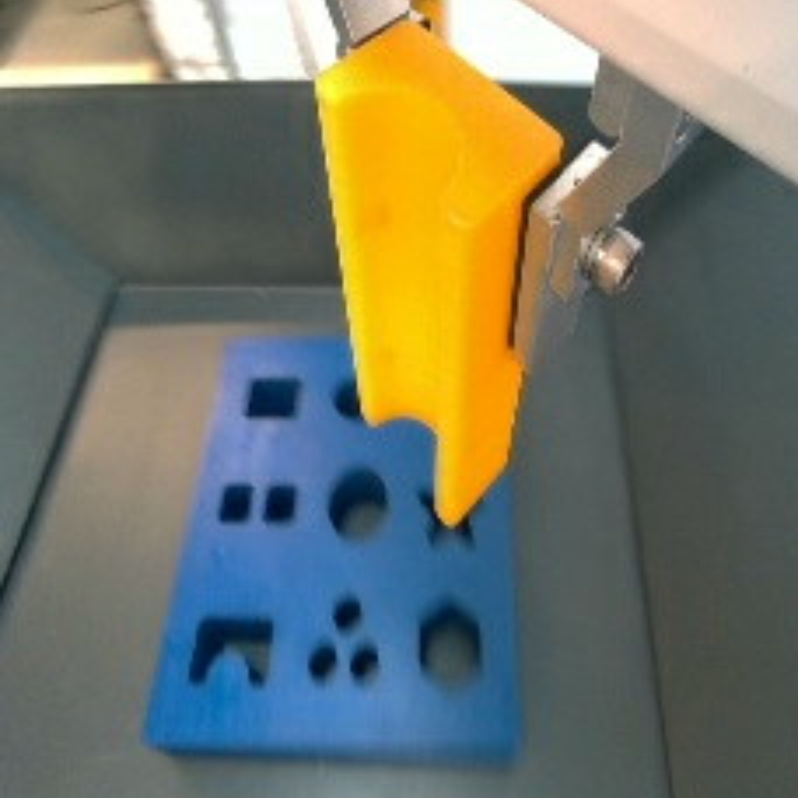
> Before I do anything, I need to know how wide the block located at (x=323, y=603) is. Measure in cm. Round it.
About 22 cm, judging by the image.
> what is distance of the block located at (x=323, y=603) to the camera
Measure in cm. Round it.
Around 36 cm.
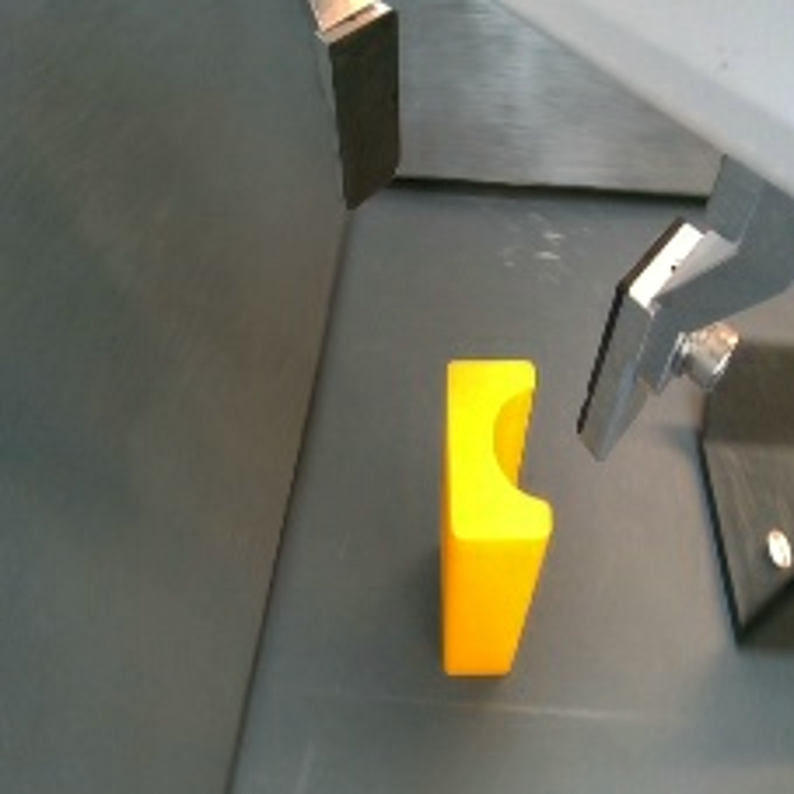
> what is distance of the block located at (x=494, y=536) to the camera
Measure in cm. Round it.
Around 15 cm.
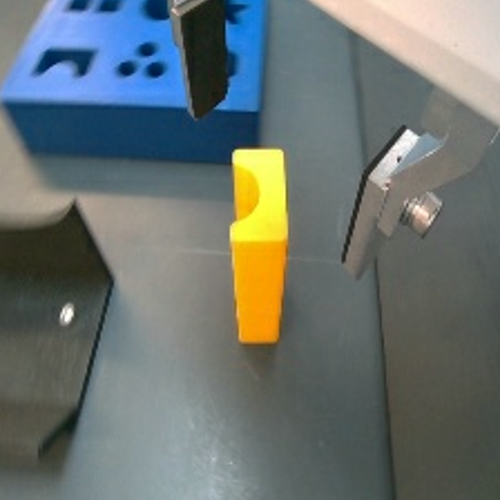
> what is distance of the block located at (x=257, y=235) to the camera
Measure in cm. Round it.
Around 17 cm.
